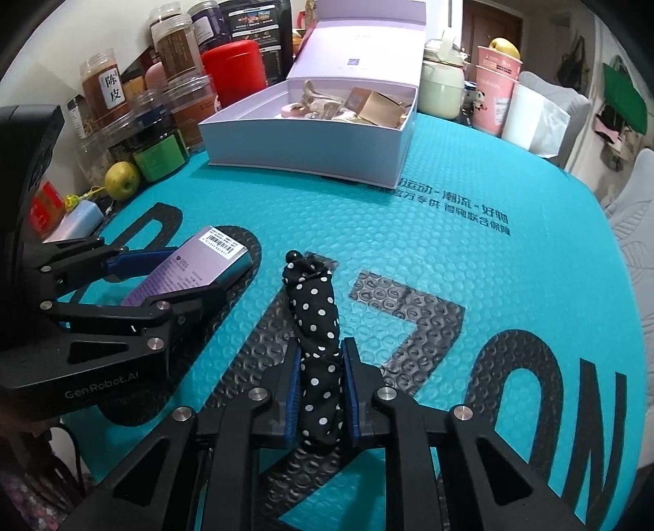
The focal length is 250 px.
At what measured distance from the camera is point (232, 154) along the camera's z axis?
0.243 meters

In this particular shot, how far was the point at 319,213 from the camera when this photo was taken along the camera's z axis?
19.4cm

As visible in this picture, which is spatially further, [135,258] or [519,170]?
[519,170]

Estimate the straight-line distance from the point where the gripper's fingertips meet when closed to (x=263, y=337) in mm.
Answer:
34

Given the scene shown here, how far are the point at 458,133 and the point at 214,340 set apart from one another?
0.409m

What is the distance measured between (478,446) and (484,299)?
11.2 cm

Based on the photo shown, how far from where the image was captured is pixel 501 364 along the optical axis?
4.47 inches

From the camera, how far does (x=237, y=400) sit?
72 millimetres

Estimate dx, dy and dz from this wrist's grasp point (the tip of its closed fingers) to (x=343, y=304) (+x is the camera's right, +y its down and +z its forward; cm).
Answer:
(1.2, -2.2, 1.6)

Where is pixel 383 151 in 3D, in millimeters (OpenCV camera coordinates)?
(51, -106, 186)

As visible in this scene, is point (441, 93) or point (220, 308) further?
point (441, 93)

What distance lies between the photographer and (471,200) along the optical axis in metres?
0.199

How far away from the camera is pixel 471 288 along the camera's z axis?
14.5cm

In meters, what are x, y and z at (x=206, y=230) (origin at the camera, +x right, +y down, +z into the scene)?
(-0.084, -0.035, 0.166)

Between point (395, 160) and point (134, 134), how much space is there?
1.007 ft

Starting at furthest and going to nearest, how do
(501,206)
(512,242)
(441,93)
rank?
(441,93)
(501,206)
(512,242)

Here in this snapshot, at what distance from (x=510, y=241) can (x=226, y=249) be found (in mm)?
222

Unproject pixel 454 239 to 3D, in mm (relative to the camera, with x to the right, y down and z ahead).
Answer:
(101, -29, 170)

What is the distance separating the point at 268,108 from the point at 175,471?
426 millimetres

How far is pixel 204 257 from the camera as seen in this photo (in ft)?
0.498

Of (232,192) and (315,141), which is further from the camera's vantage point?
(232,192)

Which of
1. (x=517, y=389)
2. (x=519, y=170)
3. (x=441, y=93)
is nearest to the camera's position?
(x=517, y=389)

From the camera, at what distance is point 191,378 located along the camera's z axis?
0.121 m

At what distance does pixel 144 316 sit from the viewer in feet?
0.291

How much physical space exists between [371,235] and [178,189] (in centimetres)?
22.2

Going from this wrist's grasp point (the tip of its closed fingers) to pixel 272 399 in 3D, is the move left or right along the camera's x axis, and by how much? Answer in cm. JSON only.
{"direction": "left", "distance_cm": 1.8}

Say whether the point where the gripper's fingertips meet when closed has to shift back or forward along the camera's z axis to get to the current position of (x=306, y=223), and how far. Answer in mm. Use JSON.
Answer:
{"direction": "forward", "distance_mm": 59}
